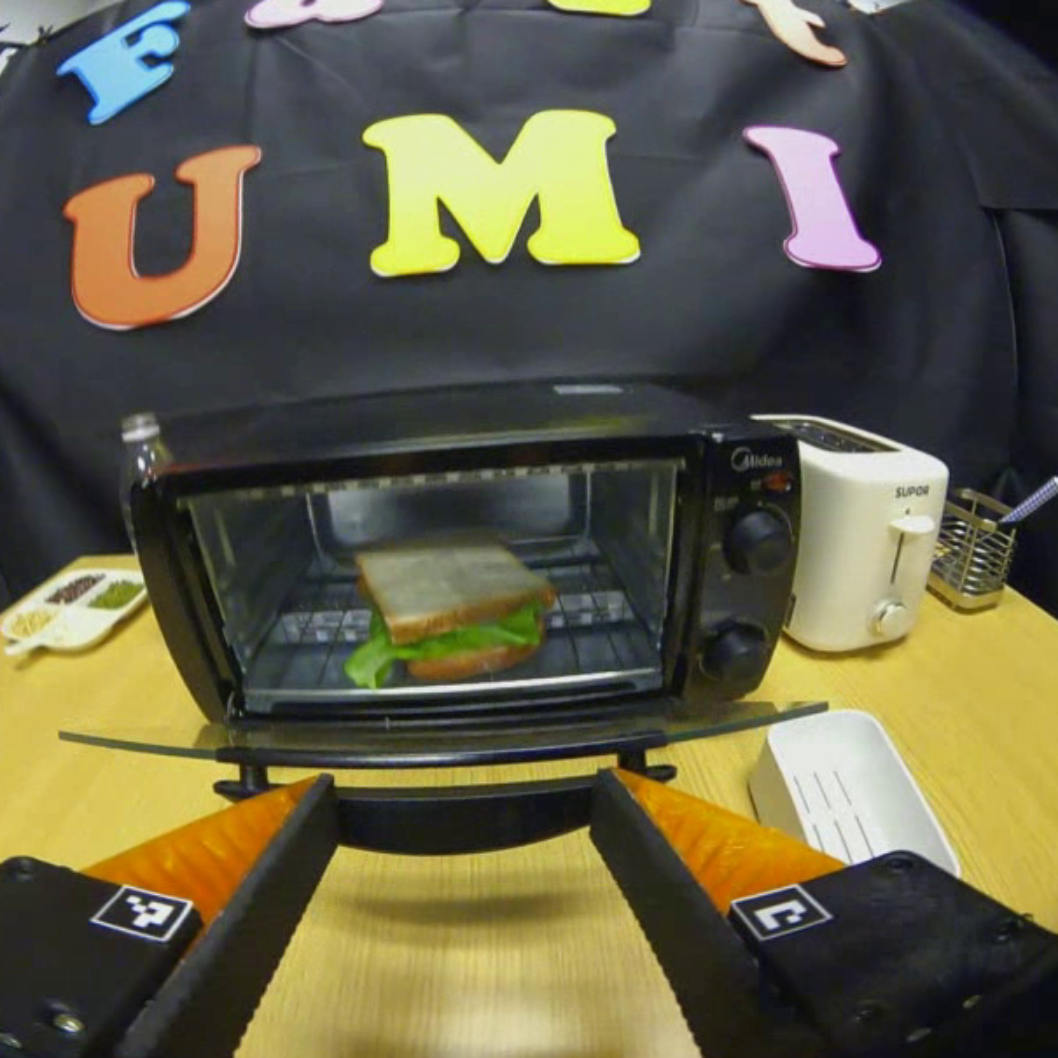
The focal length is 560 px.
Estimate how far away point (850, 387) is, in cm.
64.1
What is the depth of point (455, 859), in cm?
23.8
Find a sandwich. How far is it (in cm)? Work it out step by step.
Position in the image: (459, 600)
Endpoints: (373, 617), (554, 598)
Size in the image = √((554 − 373)² + (617 − 598)²) = 182 px
Physical size ≈ 10.6 cm
Distance = focal length × physical size ÷ size in the image = 560 × 10.6 ÷ 182 = 32.6 cm
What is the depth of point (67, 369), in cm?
62.7
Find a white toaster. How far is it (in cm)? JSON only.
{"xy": [871, 509], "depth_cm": 29.7}
